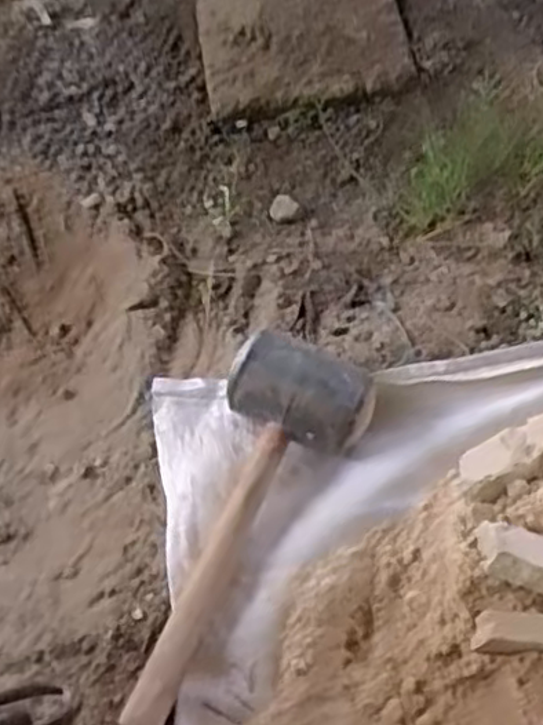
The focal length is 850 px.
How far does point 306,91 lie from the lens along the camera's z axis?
84.0 centimetres

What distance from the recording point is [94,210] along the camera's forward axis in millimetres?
804

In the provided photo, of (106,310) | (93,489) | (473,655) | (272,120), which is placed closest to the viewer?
(473,655)

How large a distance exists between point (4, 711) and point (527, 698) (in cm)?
30.6

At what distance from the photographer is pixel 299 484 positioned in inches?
24.42

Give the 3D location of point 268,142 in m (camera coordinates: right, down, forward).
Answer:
(-0.002, -0.206, 0.839)

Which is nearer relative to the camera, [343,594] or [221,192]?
[343,594]

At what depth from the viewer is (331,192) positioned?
2.676ft

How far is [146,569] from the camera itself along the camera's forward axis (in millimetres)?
595

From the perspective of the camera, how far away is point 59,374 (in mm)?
720

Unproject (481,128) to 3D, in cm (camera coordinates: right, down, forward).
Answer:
(19.5, -21.2, 80.3)

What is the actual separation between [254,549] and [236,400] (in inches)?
4.21

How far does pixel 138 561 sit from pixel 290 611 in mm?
127

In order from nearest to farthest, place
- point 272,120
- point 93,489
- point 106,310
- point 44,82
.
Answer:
point 93,489
point 106,310
point 272,120
point 44,82

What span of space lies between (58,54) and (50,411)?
48.2 centimetres

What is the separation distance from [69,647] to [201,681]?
0.333ft

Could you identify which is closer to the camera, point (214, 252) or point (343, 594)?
point (343, 594)

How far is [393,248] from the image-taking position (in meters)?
0.769

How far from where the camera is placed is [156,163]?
2.743ft

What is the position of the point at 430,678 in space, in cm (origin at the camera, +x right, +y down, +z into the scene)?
(9.9, 19.7, 50.6)

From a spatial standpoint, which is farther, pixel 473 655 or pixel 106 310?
pixel 106 310

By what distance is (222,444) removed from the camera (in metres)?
0.630

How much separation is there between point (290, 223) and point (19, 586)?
39.5 centimetres
